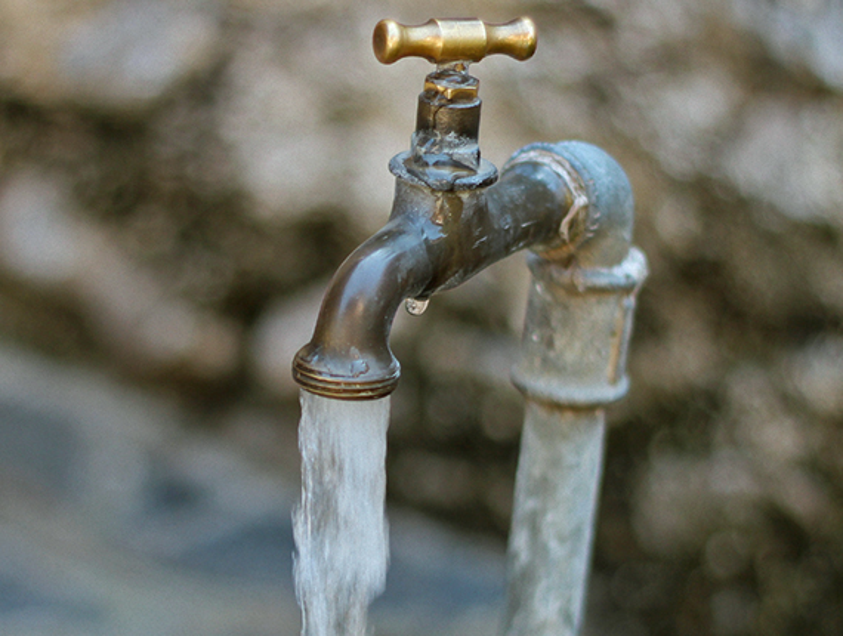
Looking at this photo, what's the depth of the brass fitting at pixel (454, 40), in centimeters? Just the number.
33.2
Camera distance of the faucet neck, in centimeters? Just the number.
34.9
checking depth order, the surface at (564, 420) or the surface at (389, 252) nearer the camera?
surface at (389, 252)
Range to the pipe elbow joint, in centimeters? Just the number.
39.4
What's the 3D distance the pipe elbow joint at pixel (589, 204) to the brass fitting at pixel (454, 40), in centimeters? Just the number.
8.0
How far do you reckon the faucet neck at pixel (448, 133) is from the faucet spout at pixel (420, 269), in centimeters? Just the number.
3.5
Roughly how far is the surface at (315, 502) from the surface at (389, 252) in the actual scene, in centimeters? Just the number.
6.6
From where this photo was taken, how far away is the faucet spout at pixel (420, 269), in centimeters? Just the number.
34.4
